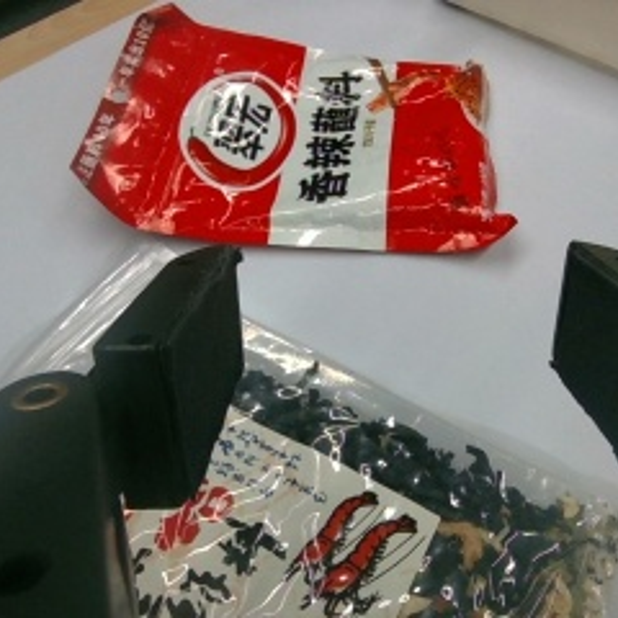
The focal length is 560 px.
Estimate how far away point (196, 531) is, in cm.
18.6
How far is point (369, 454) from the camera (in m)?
0.206
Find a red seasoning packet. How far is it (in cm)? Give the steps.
Position in the image: (263, 142)
Opposite edges: (99, 106), (494, 183)
Apparent size = √((494 − 99)² + (183 − 106)²) = 402 px
Actual size ≈ 21.0 cm
Depth = focal length × actual size ÷ apparent size = 560 × 21.0 ÷ 402 = 29.3 cm
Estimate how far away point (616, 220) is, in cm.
29.5
